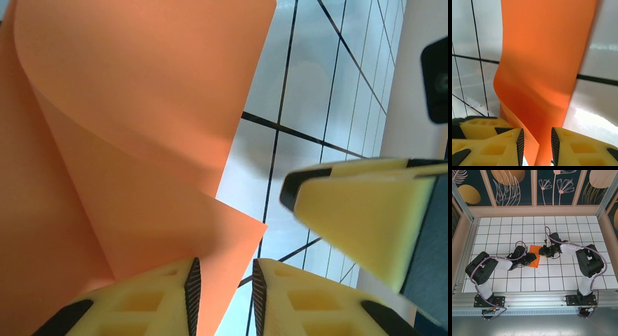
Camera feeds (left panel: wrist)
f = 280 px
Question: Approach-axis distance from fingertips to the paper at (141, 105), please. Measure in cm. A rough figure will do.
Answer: Looks like 3 cm.

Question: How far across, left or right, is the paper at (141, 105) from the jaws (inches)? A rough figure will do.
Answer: About 1 in to the left.

